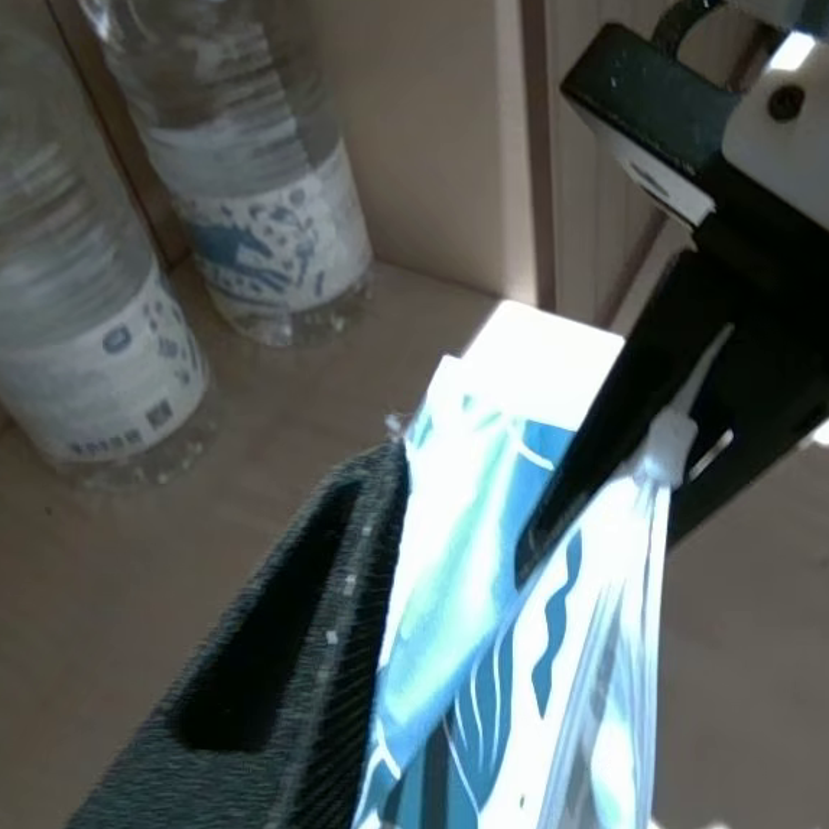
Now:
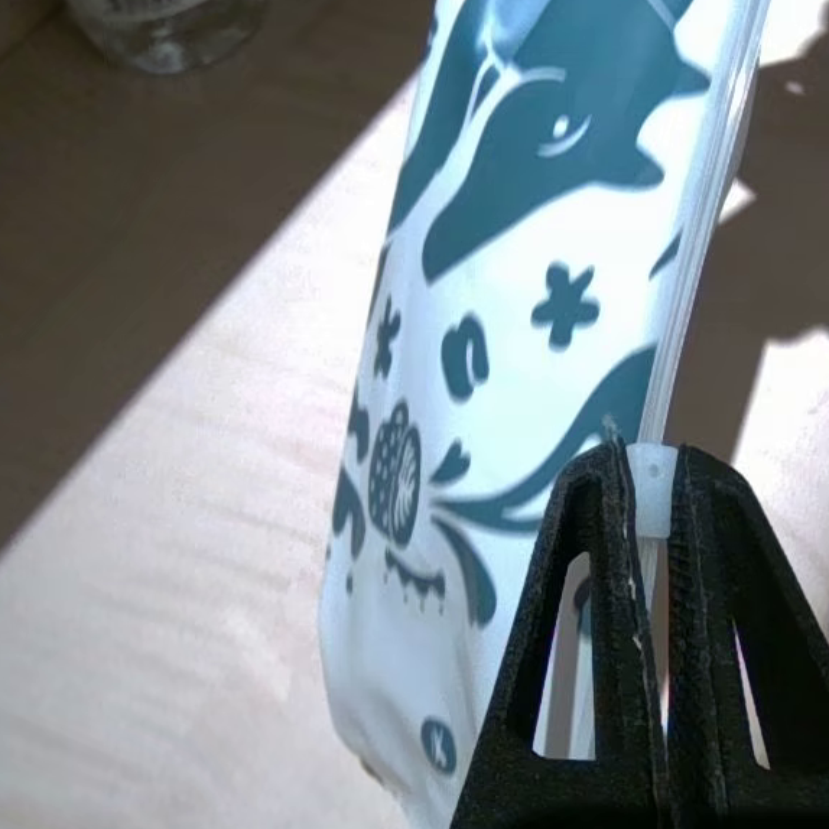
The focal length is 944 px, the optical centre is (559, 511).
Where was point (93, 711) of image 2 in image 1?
out of view
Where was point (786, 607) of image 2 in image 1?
on the gripper
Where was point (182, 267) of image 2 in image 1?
[137, 713]
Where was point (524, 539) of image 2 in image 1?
out of view
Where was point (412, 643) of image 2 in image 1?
out of view
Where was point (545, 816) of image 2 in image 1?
on the gripper
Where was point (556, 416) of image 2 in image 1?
out of view
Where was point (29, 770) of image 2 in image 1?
out of view
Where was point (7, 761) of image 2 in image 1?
out of view
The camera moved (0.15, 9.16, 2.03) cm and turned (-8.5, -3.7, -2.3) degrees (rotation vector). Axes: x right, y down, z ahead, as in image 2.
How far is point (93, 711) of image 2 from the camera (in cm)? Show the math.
In image 1: out of view, so can't triangulate
Estimated depth: about 23.3 cm
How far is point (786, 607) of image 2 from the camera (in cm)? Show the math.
In image 1: it moves with the camera, so can't triangulate
Estimated depth: about 9.8 cm
